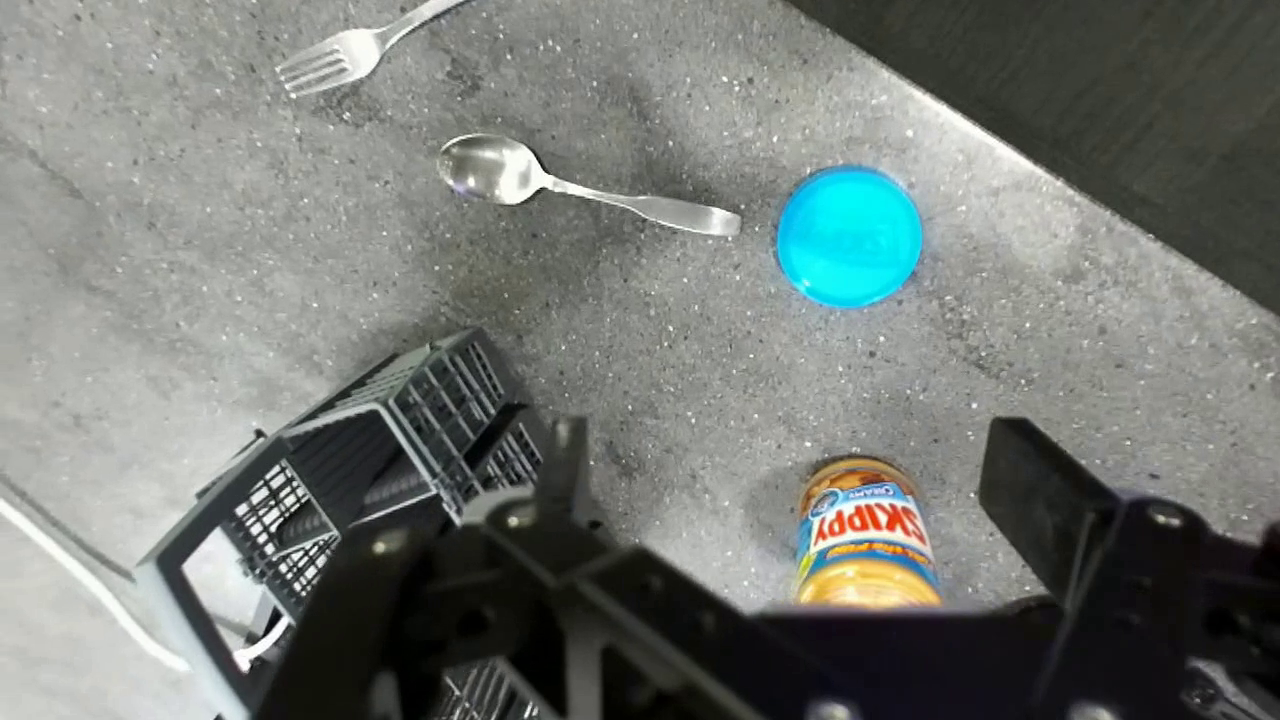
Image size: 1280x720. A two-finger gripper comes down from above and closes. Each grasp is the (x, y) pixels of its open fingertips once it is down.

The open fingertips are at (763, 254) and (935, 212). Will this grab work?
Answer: Yes

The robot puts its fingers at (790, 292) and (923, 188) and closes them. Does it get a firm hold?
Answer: Yes

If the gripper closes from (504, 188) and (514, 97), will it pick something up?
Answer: No

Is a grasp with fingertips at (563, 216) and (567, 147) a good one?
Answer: Yes

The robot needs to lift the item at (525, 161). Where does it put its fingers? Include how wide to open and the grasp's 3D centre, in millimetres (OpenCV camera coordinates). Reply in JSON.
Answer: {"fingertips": [[564, 209], [569, 156]], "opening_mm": 30, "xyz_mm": [-44, -100, 410]}

